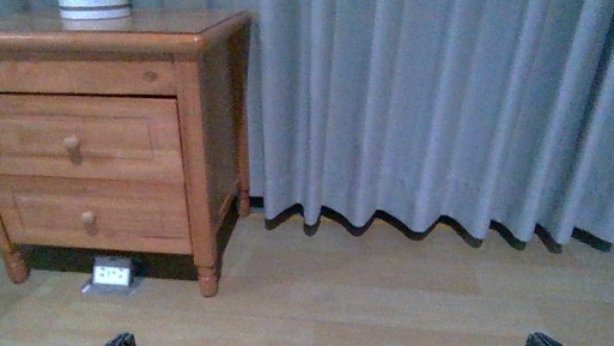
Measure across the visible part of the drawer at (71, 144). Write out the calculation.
True span ≈ 14.0 cm
Opposite edges: (70, 176), (73, 96)
Apparent span = √((73 - 70)² + (176 - 96)²) = 80 px
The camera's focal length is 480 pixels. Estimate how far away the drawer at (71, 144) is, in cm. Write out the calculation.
Depth = focal length × true span / apparent span = 480 × 14.0 / 80 = 84.0 cm
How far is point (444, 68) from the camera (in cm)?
95.8
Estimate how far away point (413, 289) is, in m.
1.012
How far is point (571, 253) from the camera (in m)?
1.113
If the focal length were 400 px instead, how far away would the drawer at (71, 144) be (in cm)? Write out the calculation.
Depth = focal length × true span / apparent span = 400 × 14.0 / 80 = 70.0 cm
